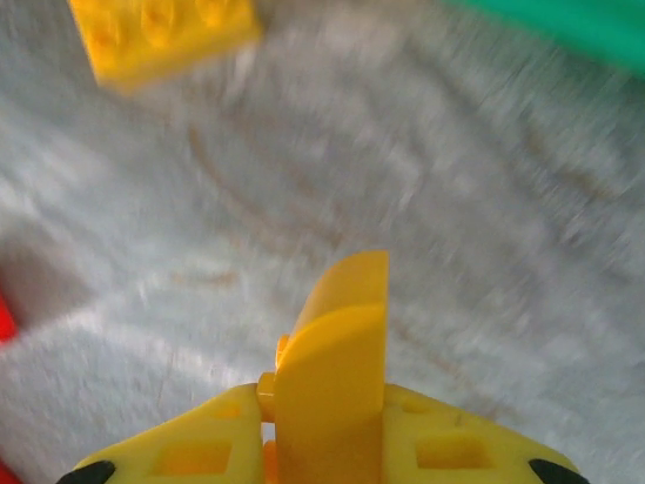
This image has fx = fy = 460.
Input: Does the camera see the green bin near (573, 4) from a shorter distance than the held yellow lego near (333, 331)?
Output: No.
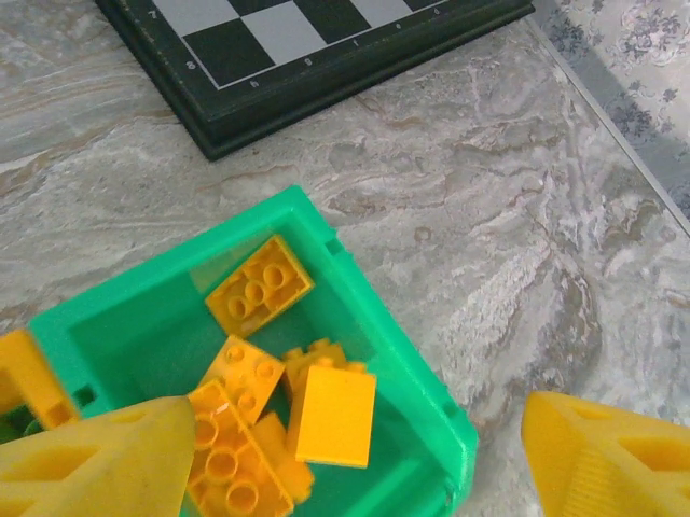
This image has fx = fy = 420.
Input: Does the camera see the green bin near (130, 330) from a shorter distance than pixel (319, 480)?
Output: Yes.
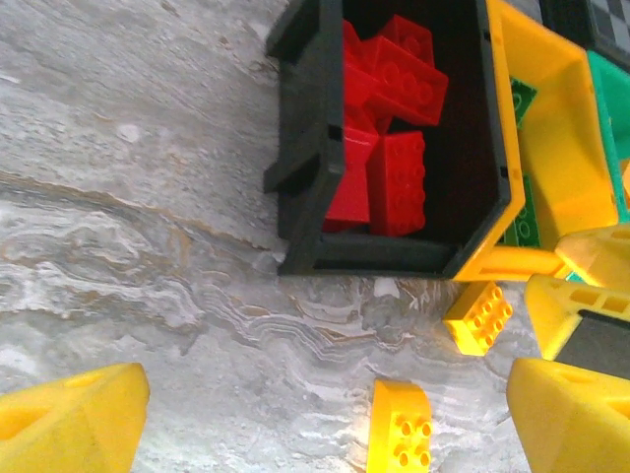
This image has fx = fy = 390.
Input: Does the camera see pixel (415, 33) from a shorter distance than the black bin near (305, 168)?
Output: No.
